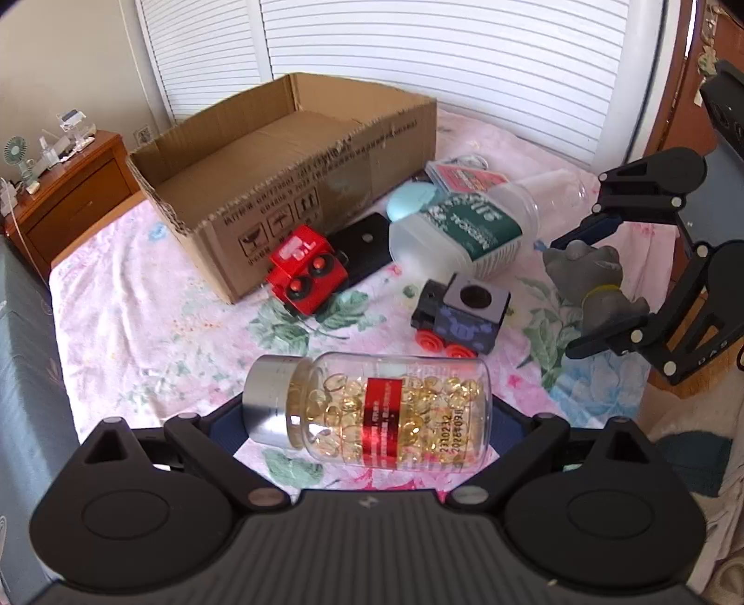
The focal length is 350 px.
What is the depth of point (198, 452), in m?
0.073
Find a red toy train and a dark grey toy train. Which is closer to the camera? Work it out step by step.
Red toy train: at (307, 275), depth: about 22.4 cm
Dark grey toy train: at (460, 312), depth: about 17.4 cm
Comparison: 17.4 < 22.4
Closer: dark grey toy train
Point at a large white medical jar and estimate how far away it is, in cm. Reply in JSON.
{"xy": [466, 227], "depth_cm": 22.0}
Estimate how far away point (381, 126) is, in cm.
24.6
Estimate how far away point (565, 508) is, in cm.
5.0
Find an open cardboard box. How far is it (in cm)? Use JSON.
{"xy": [288, 186], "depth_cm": 21.7}
